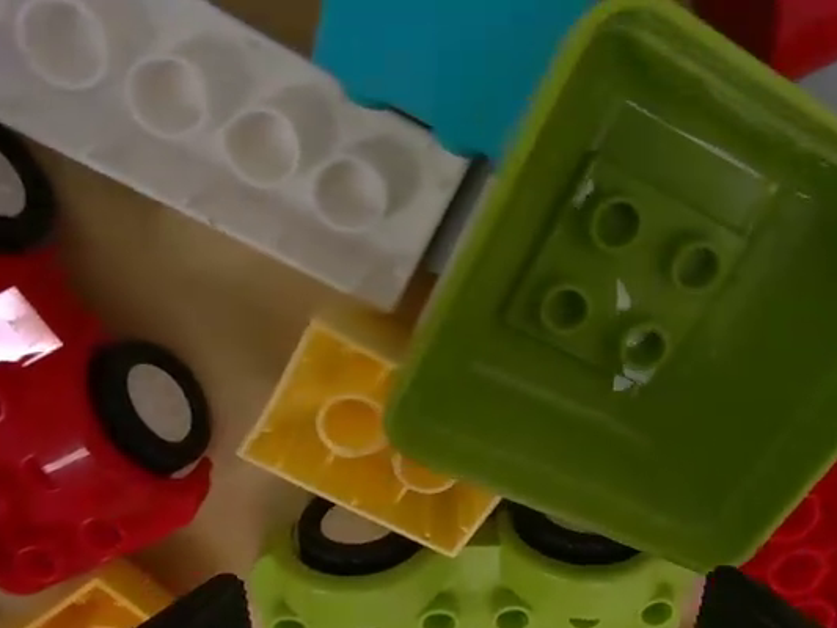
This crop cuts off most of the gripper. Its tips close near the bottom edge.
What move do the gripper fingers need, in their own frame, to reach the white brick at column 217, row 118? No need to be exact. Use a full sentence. The fingertips will meet the white brick at column 217, row 118 after a gripper-frame move of 2 in left, 3 in up and 2 in forward.
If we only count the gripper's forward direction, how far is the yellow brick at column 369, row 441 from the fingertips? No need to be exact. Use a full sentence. Along the tool axis, the yellow brick at column 369, row 441 sits beyond the tool tip by 1 in.
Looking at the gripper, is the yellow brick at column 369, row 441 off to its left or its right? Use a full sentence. In the photo, the yellow brick at column 369, row 441 is found to the left of the gripper.
